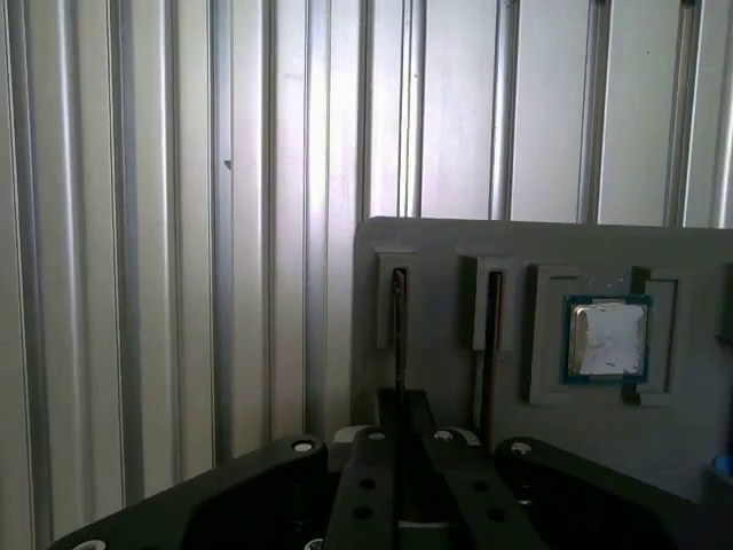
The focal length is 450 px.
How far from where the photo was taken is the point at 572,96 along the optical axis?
0.189 metres

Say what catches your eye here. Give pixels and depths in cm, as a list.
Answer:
- CPU chip (607, 339): 18.0 cm
- ram (397, 327): 16.8 cm

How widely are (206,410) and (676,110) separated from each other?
0.240 meters

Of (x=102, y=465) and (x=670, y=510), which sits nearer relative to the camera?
(x=670, y=510)

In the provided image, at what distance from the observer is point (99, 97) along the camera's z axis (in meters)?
0.182

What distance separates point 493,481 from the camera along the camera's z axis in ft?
0.310

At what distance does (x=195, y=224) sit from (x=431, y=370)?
0.116 m

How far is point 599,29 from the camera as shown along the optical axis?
0.615 ft

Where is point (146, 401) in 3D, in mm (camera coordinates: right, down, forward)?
(-96, 52, 194)

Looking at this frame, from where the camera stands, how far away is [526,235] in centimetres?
18.5

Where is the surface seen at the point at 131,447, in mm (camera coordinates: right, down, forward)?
(-103, 73, 196)

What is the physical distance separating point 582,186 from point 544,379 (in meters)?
0.084

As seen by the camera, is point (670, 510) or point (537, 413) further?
point (537, 413)

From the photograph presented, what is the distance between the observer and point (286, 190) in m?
0.188

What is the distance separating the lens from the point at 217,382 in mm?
195

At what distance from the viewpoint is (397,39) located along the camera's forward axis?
0.605 ft

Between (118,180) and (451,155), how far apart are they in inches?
5.45
